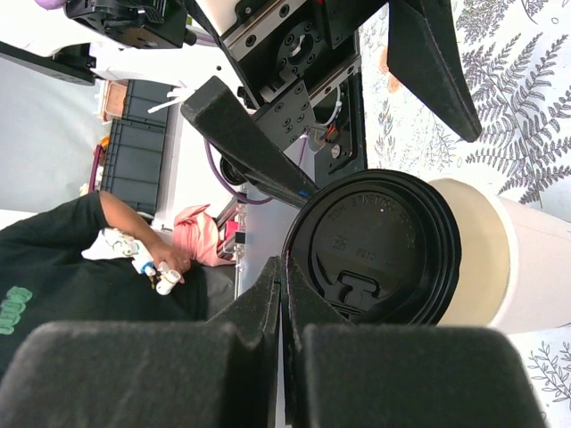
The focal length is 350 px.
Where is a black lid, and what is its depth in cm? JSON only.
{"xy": [373, 242], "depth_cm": 16.7}
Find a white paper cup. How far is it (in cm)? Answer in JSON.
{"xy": [514, 284], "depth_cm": 14.1}
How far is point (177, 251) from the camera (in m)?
1.102
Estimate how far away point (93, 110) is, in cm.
235.2
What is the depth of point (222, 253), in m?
1.019
